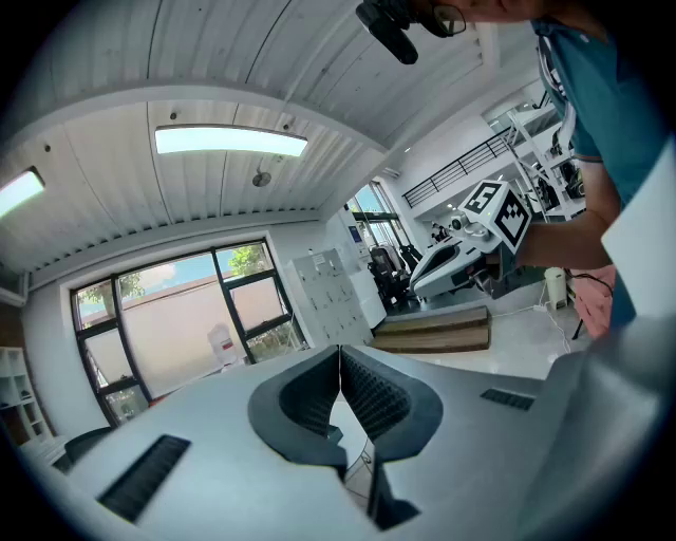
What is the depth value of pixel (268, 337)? 102.7in
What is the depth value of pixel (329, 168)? 95.9in
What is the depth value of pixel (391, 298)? 163.3in
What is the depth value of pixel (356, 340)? 109.8in
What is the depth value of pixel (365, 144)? 73.7in
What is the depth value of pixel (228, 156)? 53.9in
